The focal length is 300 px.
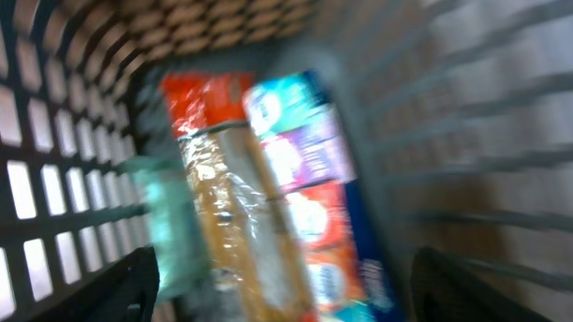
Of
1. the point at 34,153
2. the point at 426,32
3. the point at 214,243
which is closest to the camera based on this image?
the point at 34,153

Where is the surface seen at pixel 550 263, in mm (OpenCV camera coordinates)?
(153, 59, 173)

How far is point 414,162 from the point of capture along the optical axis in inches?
10.29

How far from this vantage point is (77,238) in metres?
0.180

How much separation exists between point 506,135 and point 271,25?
21.1 cm

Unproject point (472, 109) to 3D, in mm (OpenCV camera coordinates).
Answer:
(121, -34, 196)

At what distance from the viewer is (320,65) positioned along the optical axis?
0.343 meters

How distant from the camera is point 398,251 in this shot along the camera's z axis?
0.301 m

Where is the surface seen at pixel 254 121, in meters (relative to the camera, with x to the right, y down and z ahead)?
(-0.027, -0.033, 0.253)

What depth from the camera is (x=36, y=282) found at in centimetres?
14.6

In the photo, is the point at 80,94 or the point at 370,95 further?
the point at 370,95

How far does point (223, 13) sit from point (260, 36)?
0.050 m

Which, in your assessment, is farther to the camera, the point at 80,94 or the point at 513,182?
the point at 80,94

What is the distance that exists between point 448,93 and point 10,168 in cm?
26.0

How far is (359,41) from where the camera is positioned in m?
0.289

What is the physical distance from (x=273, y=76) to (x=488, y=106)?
0.718 ft

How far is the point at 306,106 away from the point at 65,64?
0.570 ft

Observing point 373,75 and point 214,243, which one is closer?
point 214,243

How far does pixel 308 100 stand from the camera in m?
0.256

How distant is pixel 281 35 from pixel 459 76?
0.564 feet

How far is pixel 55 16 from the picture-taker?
184 millimetres

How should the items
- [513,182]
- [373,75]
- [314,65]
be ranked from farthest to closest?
[314,65]
[373,75]
[513,182]

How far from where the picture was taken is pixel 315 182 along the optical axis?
0.819ft
